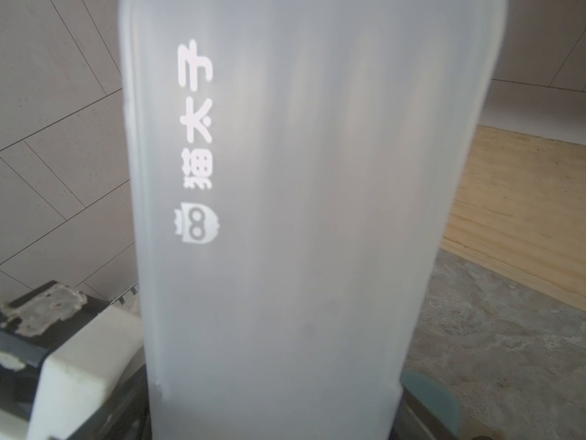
The z-distance from the camera to the point at x=510, y=363 is 38.6 cm.
Between the point at x=444, y=364 and the point at x=506, y=183, the greater distance from the camera belongs to the point at x=444, y=364.
Measured from the camera, the point at x=501, y=254 is 25.2 cm away.
The distance from the camera to the point at x=52, y=323 is 7.7 cm.
Measured from the camera, the point at x=36, y=187 is 35.6 cm away.
By my estimate, the point at x=81, y=154 is 38.8 cm from the camera.
The point at x=36, y=187 and the point at x=510, y=363 sit about 76.8 cm from each other.
